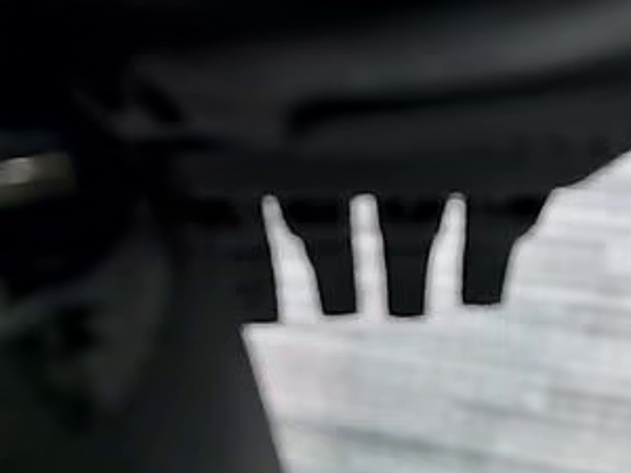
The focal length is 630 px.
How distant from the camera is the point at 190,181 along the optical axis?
2.78 inches

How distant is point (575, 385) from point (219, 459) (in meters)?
0.54

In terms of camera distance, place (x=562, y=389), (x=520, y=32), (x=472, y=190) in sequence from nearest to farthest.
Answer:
(x=520, y=32) < (x=472, y=190) < (x=562, y=389)

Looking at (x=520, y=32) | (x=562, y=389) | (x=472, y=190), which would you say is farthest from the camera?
(x=562, y=389)

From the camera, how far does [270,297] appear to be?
11.5 centimetres

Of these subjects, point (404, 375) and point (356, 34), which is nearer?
point (356, 34)

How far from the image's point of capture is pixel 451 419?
1.856 feet

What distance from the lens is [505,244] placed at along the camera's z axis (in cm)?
11.6

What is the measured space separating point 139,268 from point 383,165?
27 millimetres

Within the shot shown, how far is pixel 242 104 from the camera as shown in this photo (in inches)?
2.32

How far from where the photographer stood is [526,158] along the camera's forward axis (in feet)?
0.23

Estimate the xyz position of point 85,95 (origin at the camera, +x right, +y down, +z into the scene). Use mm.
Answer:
(-20, -12, 61)

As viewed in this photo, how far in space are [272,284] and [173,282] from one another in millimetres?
46

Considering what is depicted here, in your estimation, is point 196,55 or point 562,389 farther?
point 562,389

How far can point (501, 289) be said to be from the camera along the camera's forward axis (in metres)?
0.13

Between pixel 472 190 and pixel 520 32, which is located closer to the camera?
pixel 520 32

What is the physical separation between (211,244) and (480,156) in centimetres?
3.2

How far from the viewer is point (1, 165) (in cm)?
6.6

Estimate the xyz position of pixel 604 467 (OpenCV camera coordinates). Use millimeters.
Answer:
(251, 201, 507)

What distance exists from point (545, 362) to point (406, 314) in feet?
1.54

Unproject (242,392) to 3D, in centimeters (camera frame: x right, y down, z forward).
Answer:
(-0.9, 1.9, 7.9)

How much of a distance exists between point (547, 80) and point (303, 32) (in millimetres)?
21

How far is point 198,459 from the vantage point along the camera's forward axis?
71mm
